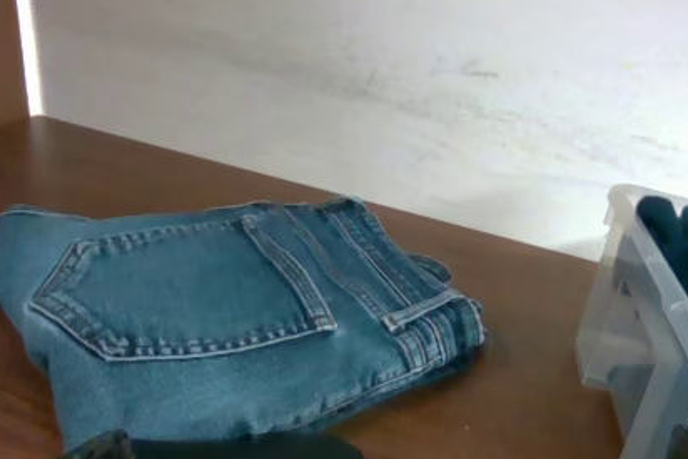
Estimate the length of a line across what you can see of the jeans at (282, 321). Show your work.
Actual size ≈ 26.3 cm
Endpoints: (16, 327), (479, 318)
Size in the image = √((479 − 16)² + (327 − 318)²) = 463 px
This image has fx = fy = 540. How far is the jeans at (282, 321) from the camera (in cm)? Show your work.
Depth = focal length × actual size / size in the image = 540 × 26.3 / 463 = 30.7 cm
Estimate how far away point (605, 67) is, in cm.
53.5
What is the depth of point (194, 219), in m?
0.398
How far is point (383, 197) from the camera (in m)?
0.644
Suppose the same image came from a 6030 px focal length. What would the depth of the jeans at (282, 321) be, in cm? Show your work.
Depth = focal length × actual size / size in the image = 6030 × 26.3 / 463 = 342.5 cm
